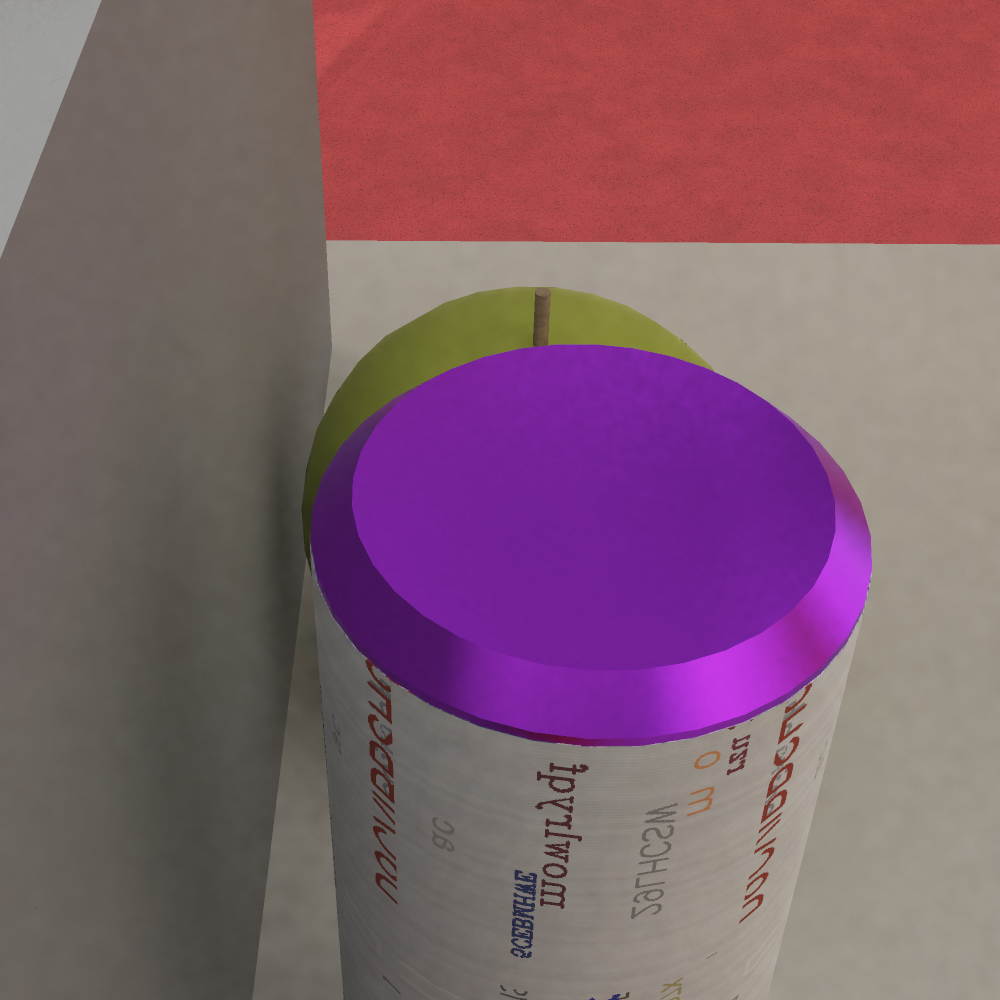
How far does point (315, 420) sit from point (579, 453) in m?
0.200

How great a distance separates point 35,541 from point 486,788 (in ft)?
0.146

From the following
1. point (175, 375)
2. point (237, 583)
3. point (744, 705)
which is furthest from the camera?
point (237, 583)

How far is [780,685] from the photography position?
14.1 cm

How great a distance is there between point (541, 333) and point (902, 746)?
106mm

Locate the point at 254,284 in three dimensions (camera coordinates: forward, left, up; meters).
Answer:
(0.251, 0.037, 0.033)

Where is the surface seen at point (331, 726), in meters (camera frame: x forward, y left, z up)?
(0.162, 0.017, -0.022)

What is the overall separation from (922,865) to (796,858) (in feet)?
0.410

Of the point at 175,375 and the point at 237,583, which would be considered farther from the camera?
the point at 237,583

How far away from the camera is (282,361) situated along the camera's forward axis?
0.289 m

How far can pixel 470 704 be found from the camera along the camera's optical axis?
13.9 centimetres

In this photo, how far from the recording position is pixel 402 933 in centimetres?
16.8

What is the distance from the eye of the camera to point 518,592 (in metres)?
0.144

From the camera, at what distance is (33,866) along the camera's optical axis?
0.422 ft

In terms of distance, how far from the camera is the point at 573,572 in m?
0.146

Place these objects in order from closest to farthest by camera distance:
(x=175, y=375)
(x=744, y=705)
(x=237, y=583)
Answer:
(x=744, y=705), (x=175, y=375), (x=237, y=583)

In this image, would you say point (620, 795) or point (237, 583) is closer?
point (620, 795)

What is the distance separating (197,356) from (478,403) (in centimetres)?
5.2

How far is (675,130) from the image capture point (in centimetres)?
182.7

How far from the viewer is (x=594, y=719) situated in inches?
5.40

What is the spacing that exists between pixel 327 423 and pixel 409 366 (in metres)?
0.020

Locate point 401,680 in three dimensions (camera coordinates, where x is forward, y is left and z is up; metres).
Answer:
(0.142, 0.008, -0.015)
